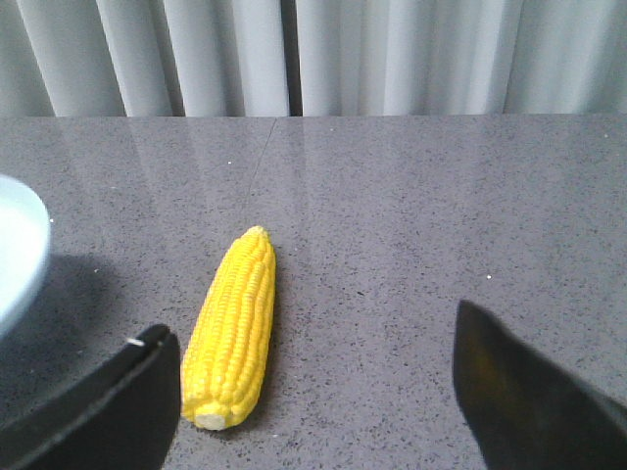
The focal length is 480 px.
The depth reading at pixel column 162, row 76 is 27.7in.
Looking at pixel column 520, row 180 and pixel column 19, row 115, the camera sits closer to pixel column 520, row 180.
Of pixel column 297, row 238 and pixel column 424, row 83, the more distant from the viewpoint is pixel column 424, row 83.
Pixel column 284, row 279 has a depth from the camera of 16.0in.
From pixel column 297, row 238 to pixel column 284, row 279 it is 2.3in.
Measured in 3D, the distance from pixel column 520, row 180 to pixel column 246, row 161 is 12.2in.
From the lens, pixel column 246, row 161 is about 23.0in away.
